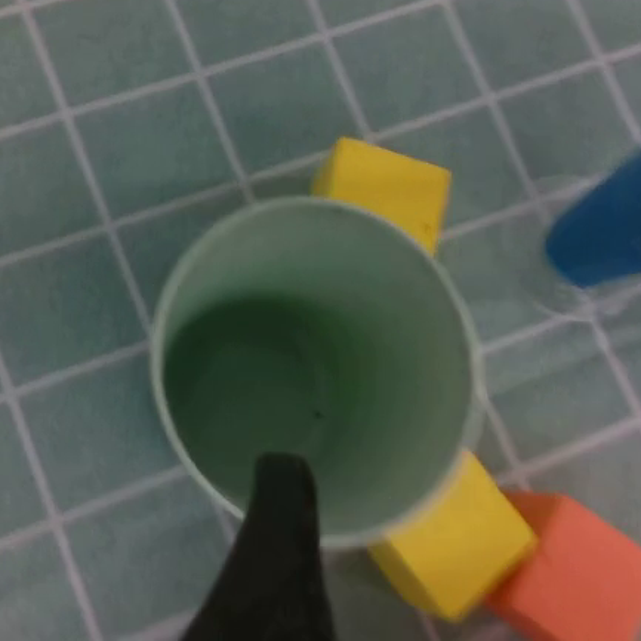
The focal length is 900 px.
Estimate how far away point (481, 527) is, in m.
0.262
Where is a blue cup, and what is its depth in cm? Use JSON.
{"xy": [618, 233], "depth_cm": 28.2}
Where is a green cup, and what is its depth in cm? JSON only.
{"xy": [314, 338], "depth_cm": 29.7}
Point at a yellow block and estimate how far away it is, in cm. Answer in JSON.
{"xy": [400, 188], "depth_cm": 28.7}
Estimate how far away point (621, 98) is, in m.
0.354
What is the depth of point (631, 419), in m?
0.319
